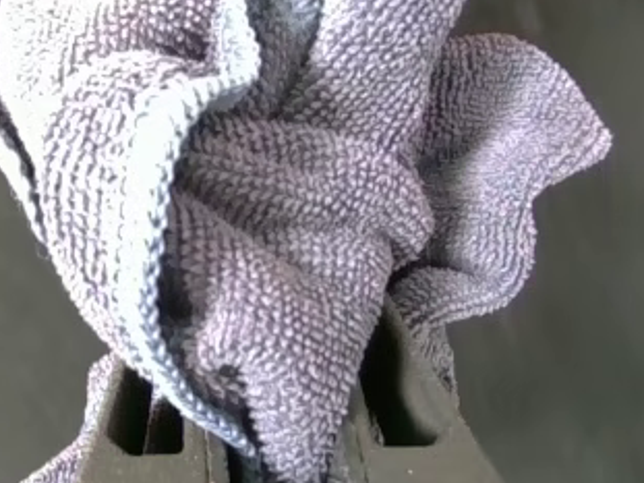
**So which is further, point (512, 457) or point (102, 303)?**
Point (512, 457).

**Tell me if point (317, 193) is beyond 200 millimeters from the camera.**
No.

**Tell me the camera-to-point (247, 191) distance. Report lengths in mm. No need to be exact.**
Approximately 86 millimeters.

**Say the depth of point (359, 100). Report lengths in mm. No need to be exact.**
Approximately 96 millimeters.

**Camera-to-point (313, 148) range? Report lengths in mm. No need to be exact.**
Approximately 90 millimeters.

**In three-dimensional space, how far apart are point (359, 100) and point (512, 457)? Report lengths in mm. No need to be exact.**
Approximately 199 millimeters.

